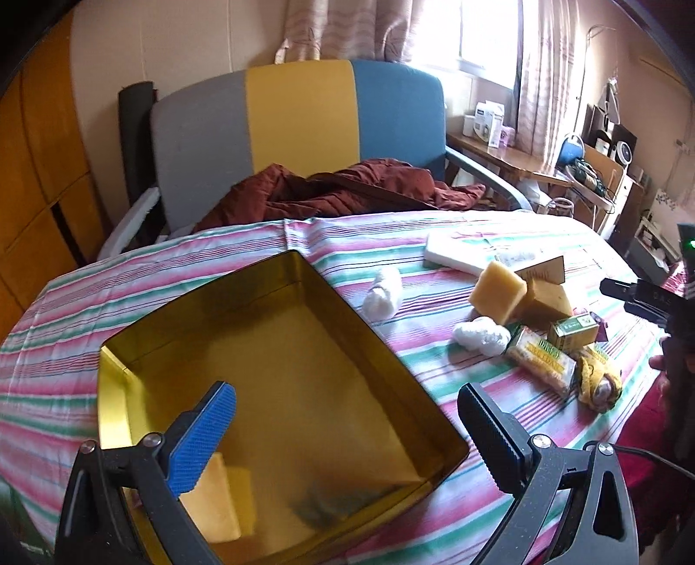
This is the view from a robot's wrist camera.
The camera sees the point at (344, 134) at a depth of 79.6 cm.
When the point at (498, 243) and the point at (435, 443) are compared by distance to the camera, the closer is the point at (435, 443).
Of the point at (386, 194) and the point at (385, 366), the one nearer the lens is the point at (385, 366).
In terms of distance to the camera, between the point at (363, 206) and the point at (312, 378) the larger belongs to the point at (363, 206).
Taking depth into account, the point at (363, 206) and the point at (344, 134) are 46.0 cm apart.
